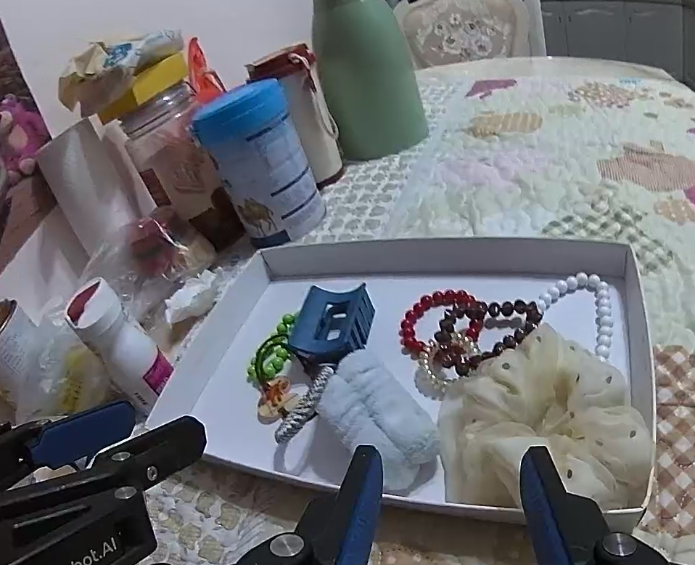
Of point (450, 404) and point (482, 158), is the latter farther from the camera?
Yes.
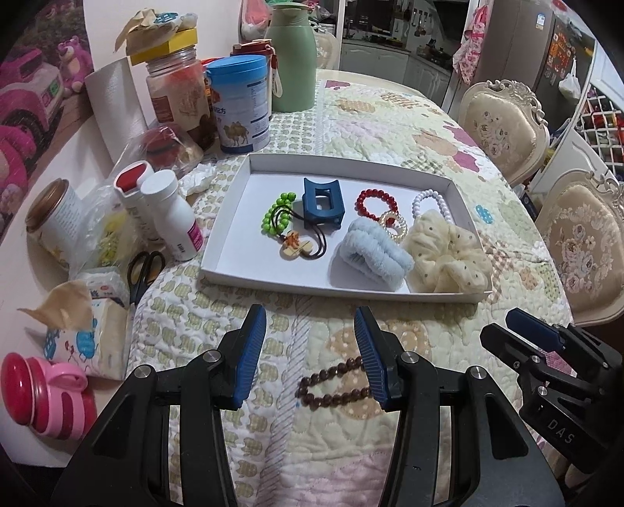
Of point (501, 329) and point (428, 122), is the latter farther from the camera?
Yes.
